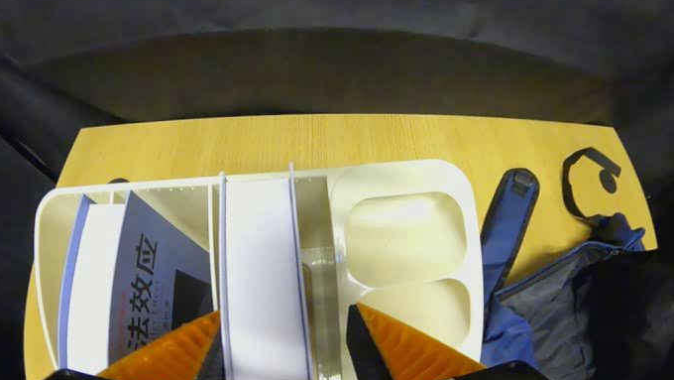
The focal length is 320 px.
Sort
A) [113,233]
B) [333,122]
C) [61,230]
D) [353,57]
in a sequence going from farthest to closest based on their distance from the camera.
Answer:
1. [333,122]
2. [353,57]
3. [61,230]
4. [113,233]

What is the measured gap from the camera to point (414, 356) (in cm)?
9.7

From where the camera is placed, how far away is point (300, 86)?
1.329 ft

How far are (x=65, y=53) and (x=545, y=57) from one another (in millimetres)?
690

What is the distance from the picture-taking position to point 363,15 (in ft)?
1.00

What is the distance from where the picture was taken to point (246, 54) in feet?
1.13

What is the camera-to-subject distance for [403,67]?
38.0 centimetres

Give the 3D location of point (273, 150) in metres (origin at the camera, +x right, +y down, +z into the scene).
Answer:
(-0.088, -0.062, 0.425)

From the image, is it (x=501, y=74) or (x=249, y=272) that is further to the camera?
(x=501, y=74)

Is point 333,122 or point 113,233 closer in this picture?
point 113,233

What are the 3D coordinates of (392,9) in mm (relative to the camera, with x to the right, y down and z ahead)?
(70, -229, 298)

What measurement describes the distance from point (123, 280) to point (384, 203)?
0.18 metres

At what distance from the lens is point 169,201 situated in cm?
22.4

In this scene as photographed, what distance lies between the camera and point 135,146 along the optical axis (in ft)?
1.34

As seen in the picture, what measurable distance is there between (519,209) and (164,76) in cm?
54.0

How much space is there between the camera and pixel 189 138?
16.61 inches

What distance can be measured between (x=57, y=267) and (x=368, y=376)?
0.25m

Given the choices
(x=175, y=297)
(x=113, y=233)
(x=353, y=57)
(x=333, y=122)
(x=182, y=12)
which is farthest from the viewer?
(x=333, y=122)

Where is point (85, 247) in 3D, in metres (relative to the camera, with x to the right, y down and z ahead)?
(-0.117, 0.033, 0.111)

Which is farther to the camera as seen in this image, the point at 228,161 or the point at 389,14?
the point at 228,161

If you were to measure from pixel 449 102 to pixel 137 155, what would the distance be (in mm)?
487

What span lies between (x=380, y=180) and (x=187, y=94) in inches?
13.16

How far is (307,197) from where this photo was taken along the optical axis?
0.24m
